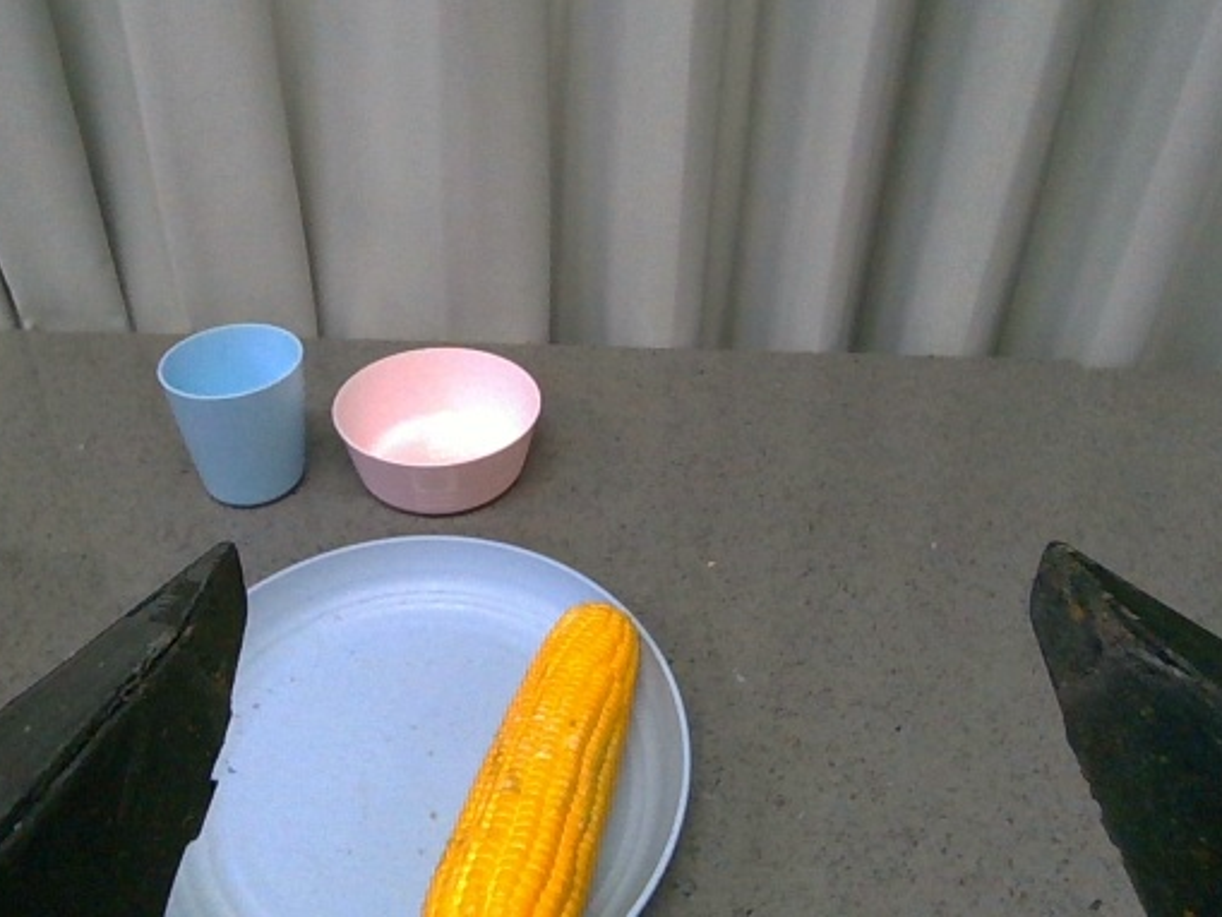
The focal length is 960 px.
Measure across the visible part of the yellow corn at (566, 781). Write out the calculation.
Actual span ≈ 4.7 cm
Endpoints: (491, 749), (610, 800)
Apparent span = √((610 − 491)² + (800 − 749)²) = 129 px
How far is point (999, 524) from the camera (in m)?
0.53
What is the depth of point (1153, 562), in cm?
50.6
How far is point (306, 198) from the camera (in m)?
0.67
